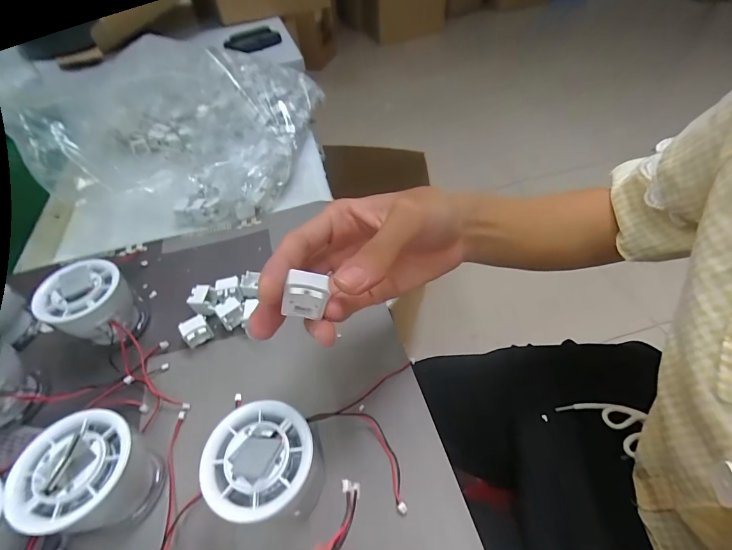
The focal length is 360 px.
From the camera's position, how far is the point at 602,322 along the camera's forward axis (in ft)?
3.621

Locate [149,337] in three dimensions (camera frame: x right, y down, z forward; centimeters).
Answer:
(-18.7, 5.4, 30.9)

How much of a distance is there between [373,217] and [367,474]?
165 mm

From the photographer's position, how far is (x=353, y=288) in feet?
0.567

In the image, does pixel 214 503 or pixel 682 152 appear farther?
pixel 682 152

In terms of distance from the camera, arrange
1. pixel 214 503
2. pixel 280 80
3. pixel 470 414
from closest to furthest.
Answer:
1. pixel 214 503
2. pixel 470 414
3. pixel 280 80

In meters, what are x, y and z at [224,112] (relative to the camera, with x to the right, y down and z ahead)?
(-0.186, -0.214, 0.471)

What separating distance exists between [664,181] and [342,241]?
26.0cm

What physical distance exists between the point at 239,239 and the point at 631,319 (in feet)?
3.915

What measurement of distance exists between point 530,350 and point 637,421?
18.0 centimetres

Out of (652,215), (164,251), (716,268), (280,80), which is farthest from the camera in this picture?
(280,80)

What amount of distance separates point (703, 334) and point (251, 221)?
38.5 cm

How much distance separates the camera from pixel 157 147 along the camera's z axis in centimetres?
50.2

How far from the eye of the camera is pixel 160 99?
497 millimetres

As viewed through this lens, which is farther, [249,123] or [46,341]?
[249,123]

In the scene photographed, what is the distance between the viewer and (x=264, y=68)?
487mm

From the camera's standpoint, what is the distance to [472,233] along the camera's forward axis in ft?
0.813

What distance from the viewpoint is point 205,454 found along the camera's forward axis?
0.191 metres

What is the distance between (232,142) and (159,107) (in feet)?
0.531

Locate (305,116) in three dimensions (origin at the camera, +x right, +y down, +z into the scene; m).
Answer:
(-0.085, -0.224, 0.506)

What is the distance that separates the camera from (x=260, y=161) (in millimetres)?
410

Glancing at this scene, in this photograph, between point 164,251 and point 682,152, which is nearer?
point 682,152

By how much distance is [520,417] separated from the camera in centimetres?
42.6
